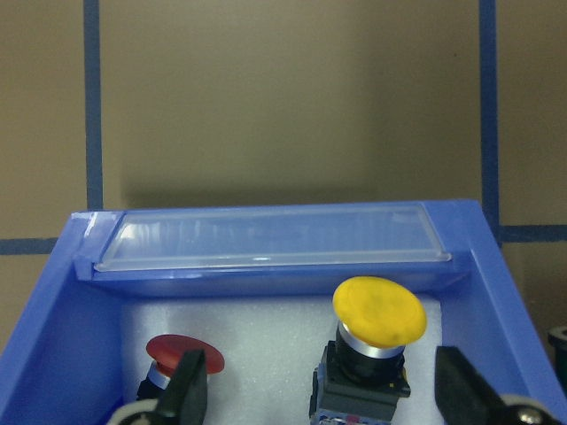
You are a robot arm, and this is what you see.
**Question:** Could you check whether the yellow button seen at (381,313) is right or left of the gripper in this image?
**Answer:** right

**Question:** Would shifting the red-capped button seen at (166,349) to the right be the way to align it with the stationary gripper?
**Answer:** yes

